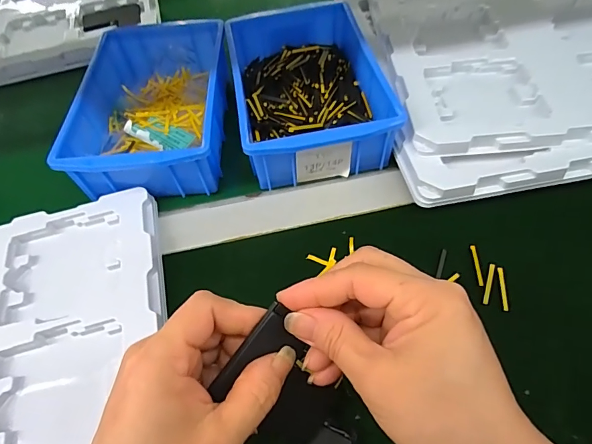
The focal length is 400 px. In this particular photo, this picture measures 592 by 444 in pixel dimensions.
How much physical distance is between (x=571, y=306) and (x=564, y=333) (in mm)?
23

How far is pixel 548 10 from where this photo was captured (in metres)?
0.430

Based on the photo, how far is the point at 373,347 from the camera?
0.178m

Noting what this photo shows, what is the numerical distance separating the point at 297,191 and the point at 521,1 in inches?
13.34

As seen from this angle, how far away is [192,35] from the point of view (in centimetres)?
42.7

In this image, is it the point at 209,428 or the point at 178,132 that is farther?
the point at 178,132

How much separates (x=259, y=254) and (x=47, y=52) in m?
0.410

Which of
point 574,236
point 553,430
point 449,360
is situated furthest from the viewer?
point 574,236

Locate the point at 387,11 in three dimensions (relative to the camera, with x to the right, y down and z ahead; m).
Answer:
(0.105, -0.240, 0.451)

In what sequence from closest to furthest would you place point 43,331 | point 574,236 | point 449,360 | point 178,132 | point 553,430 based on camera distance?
point 449,360, point 553,430, point 43,331, point 574,236, point 178,132

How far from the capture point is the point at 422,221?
330 millimetres

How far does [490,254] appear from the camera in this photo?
31.1 centimetres

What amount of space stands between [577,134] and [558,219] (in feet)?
0.241

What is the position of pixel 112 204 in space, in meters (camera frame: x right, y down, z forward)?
(-0.162, -0.015, 0.346)

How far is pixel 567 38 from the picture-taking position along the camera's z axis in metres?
0.402

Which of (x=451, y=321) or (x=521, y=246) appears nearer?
(x=451, y=321)

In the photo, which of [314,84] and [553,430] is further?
[314,84]

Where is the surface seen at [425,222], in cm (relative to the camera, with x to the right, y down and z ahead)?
(10.7, 0.0, 32.9)

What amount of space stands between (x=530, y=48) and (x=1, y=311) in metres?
0.520

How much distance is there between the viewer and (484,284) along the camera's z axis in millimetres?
297

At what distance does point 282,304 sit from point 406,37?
34.4 centimetres

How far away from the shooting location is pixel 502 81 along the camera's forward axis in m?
0.377

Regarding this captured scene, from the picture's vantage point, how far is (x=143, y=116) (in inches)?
15.53
